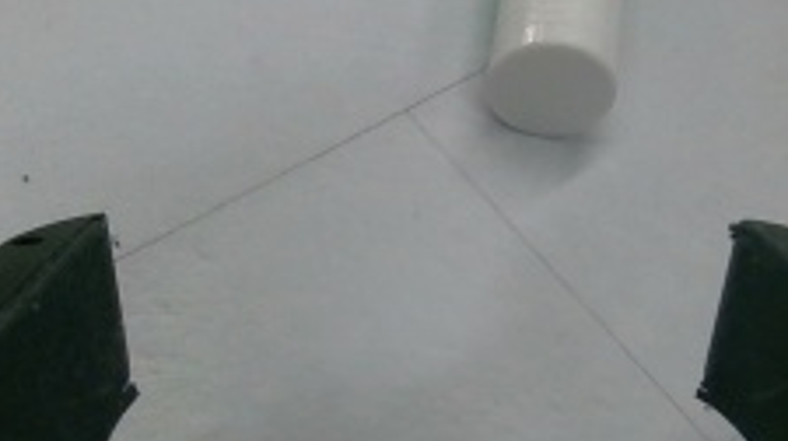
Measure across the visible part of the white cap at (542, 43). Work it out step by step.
Physical size ≈ 2.2 cm
Opposite edges: (495, 40), (613, 49)
Apparent size = √((613 − 495)² + (49 − 40)²) = 118 px
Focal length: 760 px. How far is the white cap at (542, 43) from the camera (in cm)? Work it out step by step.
Distance = focal length × physical size ÷ apparent size = 760 × 2.2 ÷ 118 = 14.2 cm
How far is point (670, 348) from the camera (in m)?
0.142
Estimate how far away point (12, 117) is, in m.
0.157
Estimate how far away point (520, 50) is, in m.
0.144
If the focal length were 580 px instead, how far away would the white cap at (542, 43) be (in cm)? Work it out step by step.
Distance = focal length × physical size ÷ apparent size = 580 × 2.2 ÷ 118 = 10.8 cm
